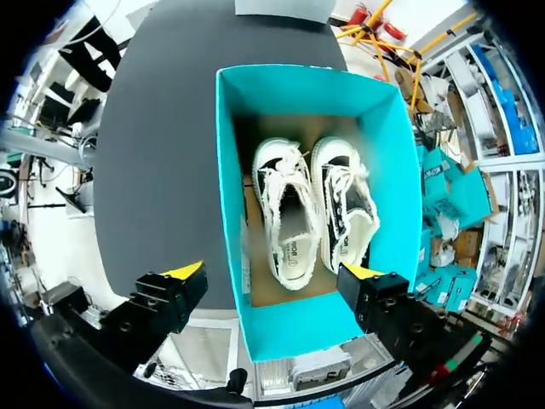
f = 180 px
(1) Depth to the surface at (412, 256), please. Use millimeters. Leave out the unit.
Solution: 217
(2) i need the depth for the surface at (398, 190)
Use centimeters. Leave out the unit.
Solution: 25.0
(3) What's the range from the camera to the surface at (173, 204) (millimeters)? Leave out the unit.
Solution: 313
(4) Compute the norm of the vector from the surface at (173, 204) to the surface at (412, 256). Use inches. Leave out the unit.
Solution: 17.4
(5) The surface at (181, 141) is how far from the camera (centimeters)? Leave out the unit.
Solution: 31.2
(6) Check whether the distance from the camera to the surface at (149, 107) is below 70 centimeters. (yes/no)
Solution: yes
